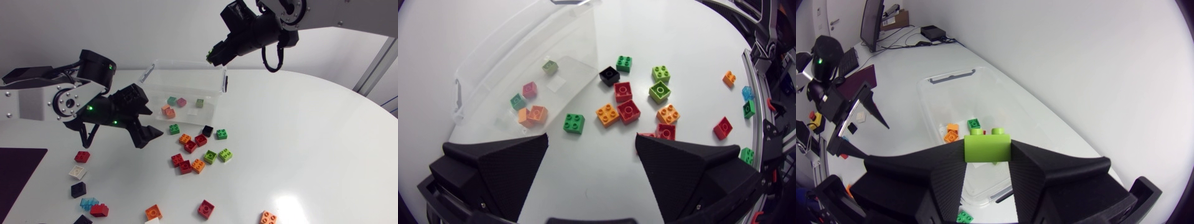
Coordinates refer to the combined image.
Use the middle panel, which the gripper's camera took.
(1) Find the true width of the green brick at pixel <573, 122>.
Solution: It measures about 3.7 centimetres.
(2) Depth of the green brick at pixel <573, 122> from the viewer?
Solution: Its depth is about 25.2 centimetres.
